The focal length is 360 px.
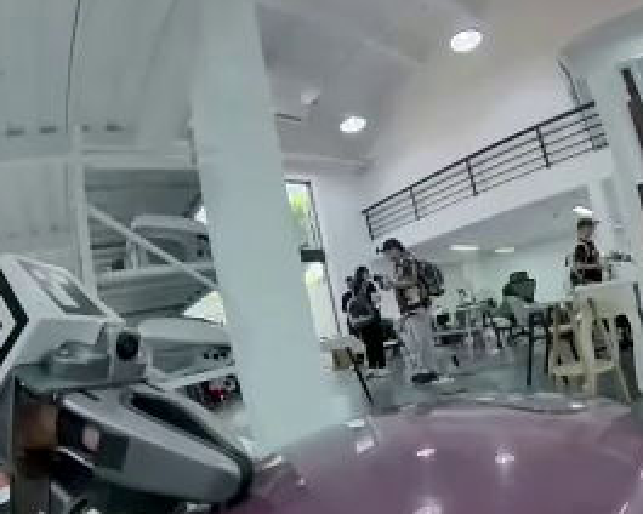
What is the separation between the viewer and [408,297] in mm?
3915

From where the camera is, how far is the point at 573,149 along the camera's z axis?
18.337 ft

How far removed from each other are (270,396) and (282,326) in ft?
0.82

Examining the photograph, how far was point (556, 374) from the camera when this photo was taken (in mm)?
1846

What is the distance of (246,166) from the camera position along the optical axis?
4.509 ft

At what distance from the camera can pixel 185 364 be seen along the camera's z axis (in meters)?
1.32

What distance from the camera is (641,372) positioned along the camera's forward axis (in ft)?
5.79

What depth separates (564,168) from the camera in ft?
17.88

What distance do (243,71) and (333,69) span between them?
6351 millimetres

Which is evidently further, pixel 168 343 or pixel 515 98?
pixel 515 98

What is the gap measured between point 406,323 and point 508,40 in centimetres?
596.0

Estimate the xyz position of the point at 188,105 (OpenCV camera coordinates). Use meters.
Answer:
(-0.820, -0.960, 2.276)

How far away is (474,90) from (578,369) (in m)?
6.48

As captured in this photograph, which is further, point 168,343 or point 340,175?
point 340,175

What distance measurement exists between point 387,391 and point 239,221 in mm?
3103

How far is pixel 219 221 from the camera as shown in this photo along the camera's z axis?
1.35 metres

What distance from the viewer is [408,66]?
24.181 ft

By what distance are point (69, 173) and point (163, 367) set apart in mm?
2649

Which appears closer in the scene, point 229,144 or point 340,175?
point 229,144

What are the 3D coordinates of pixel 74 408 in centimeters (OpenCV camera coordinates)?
(-12.5, 6.8, 15.5)

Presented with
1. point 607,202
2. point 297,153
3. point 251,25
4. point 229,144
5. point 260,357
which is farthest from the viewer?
point 297,153

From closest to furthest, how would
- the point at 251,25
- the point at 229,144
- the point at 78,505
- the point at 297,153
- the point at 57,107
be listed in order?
the point at 78,505 < the point at 229,144 < the point at 251,25 < the point at 57,107 < the point at 297,153

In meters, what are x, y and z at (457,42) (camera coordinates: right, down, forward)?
(2.086, -3.599, 5.665)
